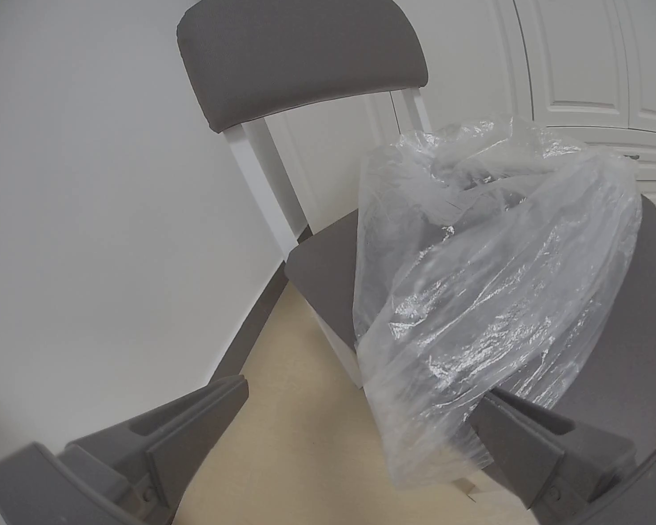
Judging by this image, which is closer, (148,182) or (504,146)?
(504,146)

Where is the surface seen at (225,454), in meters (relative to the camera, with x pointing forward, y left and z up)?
(0.485, 0.291, -0.518)

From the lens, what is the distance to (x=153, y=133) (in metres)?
0.52

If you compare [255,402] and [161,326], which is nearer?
[161,326]

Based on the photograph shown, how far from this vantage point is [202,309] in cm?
65.0

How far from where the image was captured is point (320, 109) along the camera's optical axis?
61.2 centimetres

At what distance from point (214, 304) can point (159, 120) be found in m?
0.59

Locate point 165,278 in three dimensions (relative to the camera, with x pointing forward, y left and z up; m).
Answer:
(0.557, 0.442, -0.042)

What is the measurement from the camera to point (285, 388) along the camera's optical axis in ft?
2.01

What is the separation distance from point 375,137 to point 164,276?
2.333 feet

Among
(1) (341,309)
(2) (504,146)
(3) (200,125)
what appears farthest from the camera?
(3) (200,125)

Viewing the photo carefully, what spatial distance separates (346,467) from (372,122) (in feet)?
2.88

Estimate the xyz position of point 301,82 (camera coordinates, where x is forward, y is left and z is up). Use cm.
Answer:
(24.3, 3.7, 22.3)

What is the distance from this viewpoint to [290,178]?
0.78 metres

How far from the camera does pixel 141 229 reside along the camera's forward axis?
503 mm

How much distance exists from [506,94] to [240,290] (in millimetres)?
1036

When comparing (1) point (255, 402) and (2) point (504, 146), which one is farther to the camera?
(1) point (255, 402)

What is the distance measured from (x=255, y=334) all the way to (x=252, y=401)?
260 mm

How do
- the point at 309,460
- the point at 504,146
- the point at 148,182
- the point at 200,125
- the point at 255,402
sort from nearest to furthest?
the point at 504,146
the point at 309,460
the point at 148,182
the point at 255,402
the point at 200,125

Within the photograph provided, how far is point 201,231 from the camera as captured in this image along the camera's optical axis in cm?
68.1

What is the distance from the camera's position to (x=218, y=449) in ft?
1.64

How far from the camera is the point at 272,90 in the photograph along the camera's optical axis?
23.2 cm

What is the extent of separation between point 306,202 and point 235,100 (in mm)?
602
